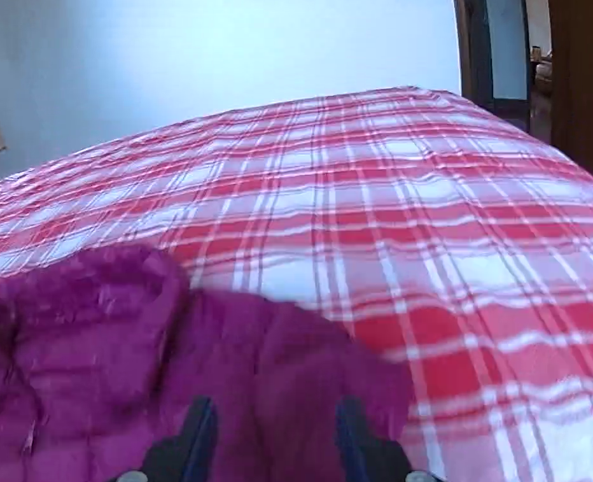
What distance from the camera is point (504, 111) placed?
11.601 ft

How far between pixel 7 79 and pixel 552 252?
262.4 cm

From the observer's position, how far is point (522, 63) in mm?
3266

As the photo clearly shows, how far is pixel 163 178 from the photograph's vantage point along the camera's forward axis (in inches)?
25.18

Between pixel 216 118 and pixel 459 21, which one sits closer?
pixel 216 118

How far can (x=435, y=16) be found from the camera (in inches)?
70.27

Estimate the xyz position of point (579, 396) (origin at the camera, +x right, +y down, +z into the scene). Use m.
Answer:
(0.169, 0.081, 0.171)

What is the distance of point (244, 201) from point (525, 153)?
43.0cm

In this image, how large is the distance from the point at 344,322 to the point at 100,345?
18.4cm

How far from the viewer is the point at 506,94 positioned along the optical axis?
346.6 centimetres

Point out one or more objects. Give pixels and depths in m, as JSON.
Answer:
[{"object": "red plaid bed", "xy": [508, 283], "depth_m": 0.271}]

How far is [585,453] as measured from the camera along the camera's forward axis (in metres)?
0.140

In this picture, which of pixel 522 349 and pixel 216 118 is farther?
pixel 216 118

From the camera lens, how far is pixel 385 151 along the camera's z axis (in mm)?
574

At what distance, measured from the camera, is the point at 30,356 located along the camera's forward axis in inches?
10.26

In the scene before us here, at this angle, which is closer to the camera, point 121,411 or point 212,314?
point 121,411

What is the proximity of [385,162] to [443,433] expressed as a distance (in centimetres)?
41.5

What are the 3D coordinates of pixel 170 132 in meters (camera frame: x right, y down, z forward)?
(-0.345, -0.317, 1.035)
